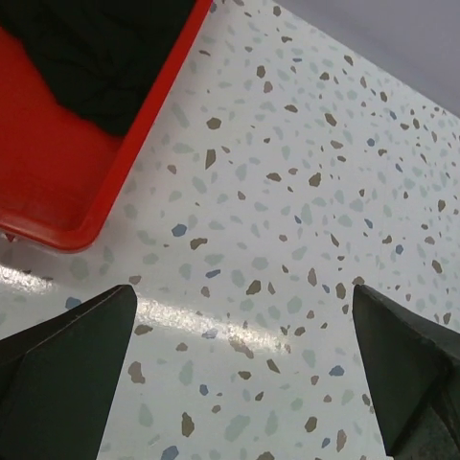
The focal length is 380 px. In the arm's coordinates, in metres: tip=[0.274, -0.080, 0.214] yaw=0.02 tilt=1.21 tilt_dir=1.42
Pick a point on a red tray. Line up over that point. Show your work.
Red tray: pixel (38, 172)
Going straight down, the gripper lands at: (151, 330)
Error right in the image ≈ -0.108 m
Error up in the image ≈ 0.128 m
Image right, in the arm's axes = (cos(yaw), sin(yaw)) = (cos(0.02), sin(0.02)) = (1.000, 0.020)
Image up, in the arm's axes = (-sin(yaw), cos(yaw)) = (-0.020, 1.000)
Move = error right × image right + error up × image up = -0.108 × (1.000, 0.020) + 0.128 × (-0.020, 1.000) = (-0.111, 0.126) m
New position = tip + move = (0.274, -0.080) + (-0.111, 0.126) = (0.163, 0.046) m
Distance to move = √((-0.111)² + 0.126²) = 0.168 m
Already lined up (within 0.02 m)? 0.168 ≥ 0.02, so no
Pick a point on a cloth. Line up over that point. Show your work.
Cloth: pixel (100, 52)
Going straight down, the gripper lands at: (151, 330)
Error right in the image ≈ -0.075 m
Error up in the image ≈ 0.229 m
Image right, in the arm's axes = (cos(yaw), sin(yaw)) = (cos(0.02), sin(0.02)) = (1.000, 0.020)
Image up, in the arm's axes = (-sin(yaw), cos(yaw)) = (-0.020, 1.000)
Move = error right × image right + error up × image up = -0.075 × (1.000, 0.020) + 0.229 × (-0.020, 1.000) = (-0.080, 0.228) m
New position = tip + move = (0.274, -0.080) + (-0.080, 0.228) = (0.194, 0.148) m
Distance to move = √((-0.080)² + 0.228²) = 0.242 m
Already lined up (within 0.02 m)? 0.242 ≥ 0.02, so no
